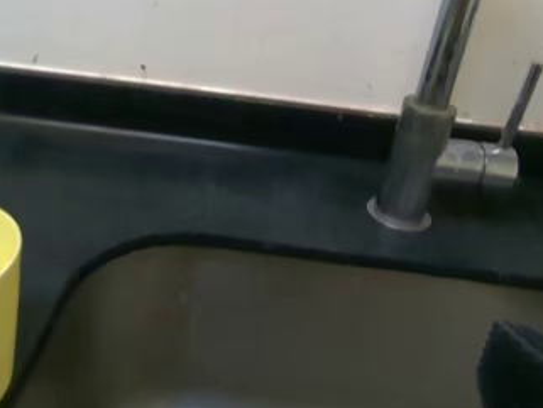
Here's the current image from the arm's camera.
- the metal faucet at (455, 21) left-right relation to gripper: right
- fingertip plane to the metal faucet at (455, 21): 311 millimetres
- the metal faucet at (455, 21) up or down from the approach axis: down
